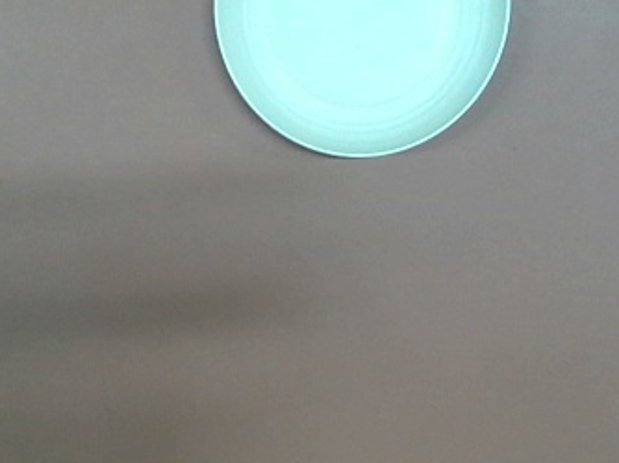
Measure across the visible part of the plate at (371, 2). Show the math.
True size ≈ 22.4 cm
Endpoints: (215, 2), (508, 2)
Size in the image = 508 - 215 = 293 px
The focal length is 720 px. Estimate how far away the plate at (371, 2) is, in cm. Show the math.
Depth = focal length · true size / size in the image = 720 · 22.4 / 293 = 55.0 cm
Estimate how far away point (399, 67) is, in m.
0.572
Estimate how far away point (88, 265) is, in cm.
62.7
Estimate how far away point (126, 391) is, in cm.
65.8
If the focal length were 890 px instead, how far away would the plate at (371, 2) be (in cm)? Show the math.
Depth = focal length · true size / size in the image = 890 · 22.4 / 293 = 68.0 cm
